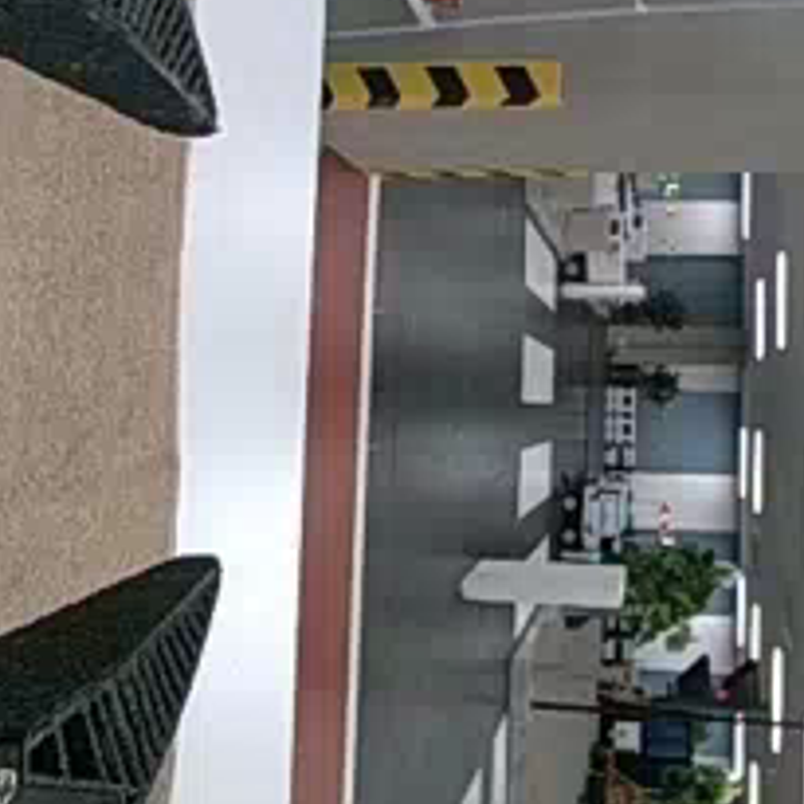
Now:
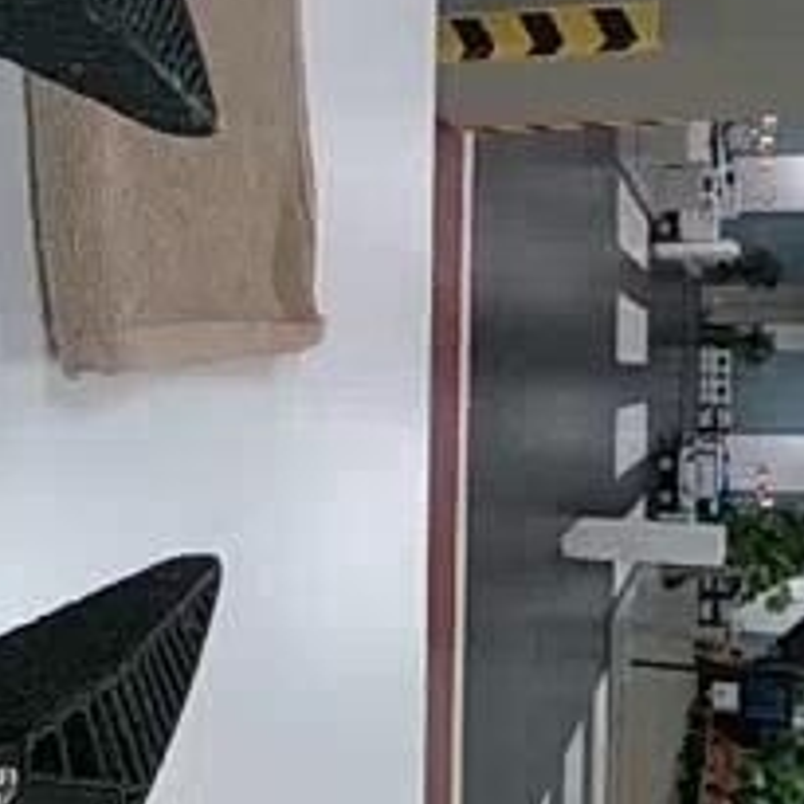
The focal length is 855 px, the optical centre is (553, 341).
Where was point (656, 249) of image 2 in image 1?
[564, 289]
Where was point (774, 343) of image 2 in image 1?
[678, 383]
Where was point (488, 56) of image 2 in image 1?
[394, 105]
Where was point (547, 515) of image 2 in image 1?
[448, 556]
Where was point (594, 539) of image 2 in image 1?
[495, 580]
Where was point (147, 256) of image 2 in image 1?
[16, 367]
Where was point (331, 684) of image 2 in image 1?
[193, 755]
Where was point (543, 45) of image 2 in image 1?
[449, 97]
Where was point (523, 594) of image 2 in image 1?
[422, 635]
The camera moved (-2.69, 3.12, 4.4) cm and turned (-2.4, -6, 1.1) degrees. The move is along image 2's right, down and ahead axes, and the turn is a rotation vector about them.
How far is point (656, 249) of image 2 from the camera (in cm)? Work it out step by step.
Same point in image 1: (564, 289)
Lens distortion: small
With the camera's turn undone = (564, 289) rotated by (2.4, 6, -1.1) degrees = (653, 251)
Disparity in x = 653 − 656 = -3 px, too small to triangulate
Depth ≈ 888.8 cm
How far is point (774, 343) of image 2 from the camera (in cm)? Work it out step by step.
Same point in image 1: (678, 383)
Lens distortion: small
With the camera's turn undone = (678, 383) rotated by (2.4, 6, -1.1) degrees = (771, 344)
Disparity in x = 771 − 774 = -3 px, too small to triangulate
Depth ≈ 1281.0 cm
